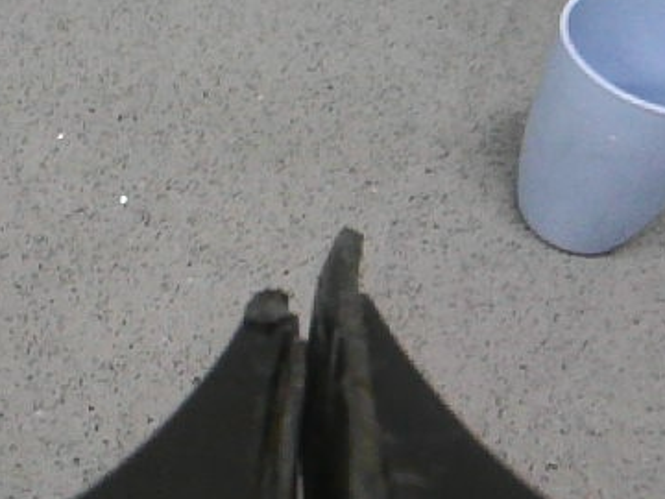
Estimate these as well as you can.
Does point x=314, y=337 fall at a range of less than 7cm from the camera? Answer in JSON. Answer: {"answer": false}
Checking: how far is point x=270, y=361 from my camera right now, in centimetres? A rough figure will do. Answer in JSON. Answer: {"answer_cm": 10}
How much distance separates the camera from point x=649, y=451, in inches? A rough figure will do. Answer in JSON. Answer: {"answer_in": 14}
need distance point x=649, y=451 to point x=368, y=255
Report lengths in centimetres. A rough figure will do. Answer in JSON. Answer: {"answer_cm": 13}
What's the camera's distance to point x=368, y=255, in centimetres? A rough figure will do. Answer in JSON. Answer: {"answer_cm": 40}
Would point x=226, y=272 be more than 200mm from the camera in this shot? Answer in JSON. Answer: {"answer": true}
